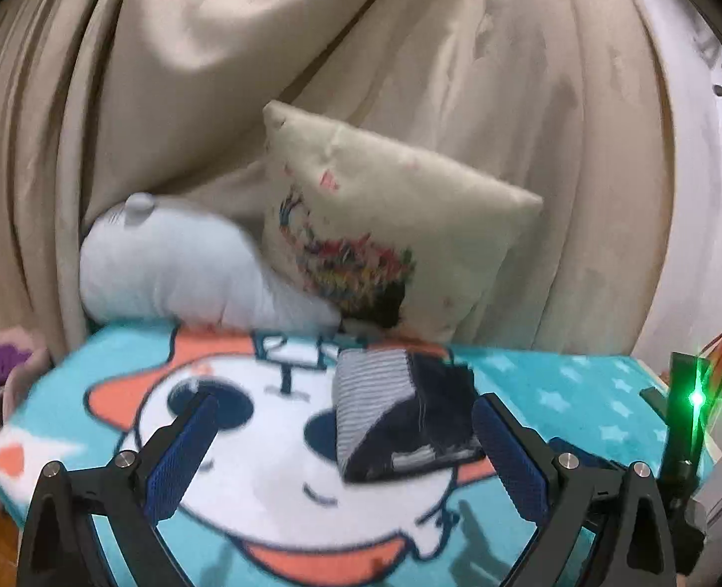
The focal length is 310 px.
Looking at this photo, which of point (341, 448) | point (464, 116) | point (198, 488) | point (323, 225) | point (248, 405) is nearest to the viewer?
point (198, 488)

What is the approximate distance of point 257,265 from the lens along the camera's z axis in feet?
1.381

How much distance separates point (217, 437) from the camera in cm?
26.5

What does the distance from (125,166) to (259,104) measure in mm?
239

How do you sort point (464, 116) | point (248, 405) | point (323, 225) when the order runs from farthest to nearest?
point (464, 116) > point (323, 225) > point (248, 405)

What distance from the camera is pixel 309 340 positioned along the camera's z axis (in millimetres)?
461

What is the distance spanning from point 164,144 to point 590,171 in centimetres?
70.0

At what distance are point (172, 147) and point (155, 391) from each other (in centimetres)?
35.8

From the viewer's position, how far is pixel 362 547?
0.180m

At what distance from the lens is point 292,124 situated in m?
0.331

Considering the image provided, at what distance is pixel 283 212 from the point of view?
388 mm

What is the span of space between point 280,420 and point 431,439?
0.163 metres

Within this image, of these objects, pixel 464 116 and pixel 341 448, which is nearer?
pixel 341 448

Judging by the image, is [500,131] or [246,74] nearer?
[246,74]

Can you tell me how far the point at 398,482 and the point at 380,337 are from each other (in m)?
0.260

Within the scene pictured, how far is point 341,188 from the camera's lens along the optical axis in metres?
0.352

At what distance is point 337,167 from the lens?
34.8 cm

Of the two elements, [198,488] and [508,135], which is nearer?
[198,488]

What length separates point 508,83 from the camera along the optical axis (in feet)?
1.236

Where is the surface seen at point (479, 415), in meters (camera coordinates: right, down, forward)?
(0.047, 0.047, 0.106)

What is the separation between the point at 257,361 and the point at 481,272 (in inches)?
13.49

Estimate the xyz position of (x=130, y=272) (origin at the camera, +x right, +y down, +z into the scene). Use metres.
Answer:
(-0.334, -0.034, 0.353)

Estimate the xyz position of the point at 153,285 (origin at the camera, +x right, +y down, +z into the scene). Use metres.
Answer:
(-0.298, -0.014, 0.368)
